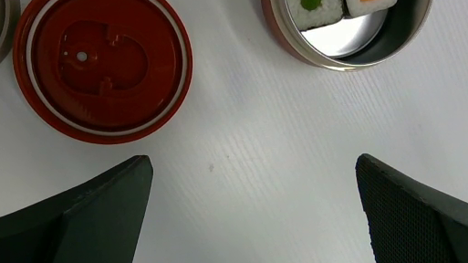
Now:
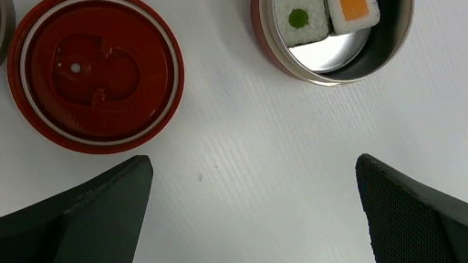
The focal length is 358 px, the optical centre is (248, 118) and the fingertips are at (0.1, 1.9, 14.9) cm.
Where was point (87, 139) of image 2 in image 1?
[95, 129]
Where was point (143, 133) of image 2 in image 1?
[152, 123]
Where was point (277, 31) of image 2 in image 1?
[289, 14]
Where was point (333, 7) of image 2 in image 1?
out of view
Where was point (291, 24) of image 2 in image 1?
[303, 6]
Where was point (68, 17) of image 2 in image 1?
[73, 4]
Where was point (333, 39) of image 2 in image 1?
[348, 22]
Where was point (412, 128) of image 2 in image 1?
[432, 115]
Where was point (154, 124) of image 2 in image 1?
[162, 113]
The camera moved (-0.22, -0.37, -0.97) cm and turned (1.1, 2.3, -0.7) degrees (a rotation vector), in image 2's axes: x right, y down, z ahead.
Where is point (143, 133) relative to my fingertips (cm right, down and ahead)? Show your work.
Match in image 1: (152, 123)
Lens distortion: small
Without the rotation = (152, 123) rotated by (-1.1, -2.3, 0.7) degrees = (136, 129)
Disparity in x = 136 - 143 = -7 px, too small to triangulate
Depth by eye ≈ 27.0 cm
Right of the camera = (x - centre x) · depth / focal length = (143 - 248) · 27.0 / 358 = -7.9 cm
Down from the camera = (y - centre y) · depth / focal length = (133 - 118) · 27.0 / 358 = 1.1 cm
Offset = (right, down, depth) - fingertips = (-7.9, 1.1, 27.0) - (0.1, 1.9, 14.9) = (-8.0, -0.8, 12.1) cm
Between the fingers? no
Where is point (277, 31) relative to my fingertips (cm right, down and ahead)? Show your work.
Match in image 1: (289, 14)
Lens distortion: small
Without the rotation = (289, 14) rotated by (-1.1, -2.3, 0.7) degrees = (276, 22)
Disparity in y = 22 - 31 = -9 px, too small to triangulate
Depth by eye ≈ 23.9 cm
Right of the camera = (x - centre x) · depth / focal length = (277 - 248) · 23.9 / 358 = 1.9 cm
Down from the camera = (y - centre y) · depth / focal length = (31 - 118) · 23.9 / 358 = -5.8 cm
Offset = (right, down, depth) - fingertips = (1.9, -5.8, 23.9) - (0.1, 1.9, 14.9) = (1.8, -7.7, 9.0) cm
Between the fingers? no
